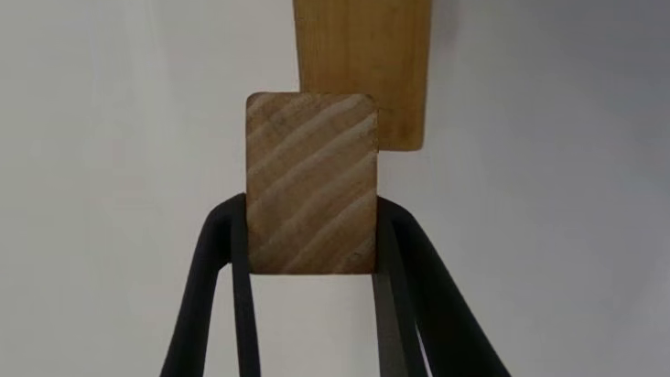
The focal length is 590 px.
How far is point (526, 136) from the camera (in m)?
0.179
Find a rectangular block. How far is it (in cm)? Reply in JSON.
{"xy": [308, 129], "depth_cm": 11.1}
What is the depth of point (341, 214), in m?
0.113
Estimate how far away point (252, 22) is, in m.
0.179
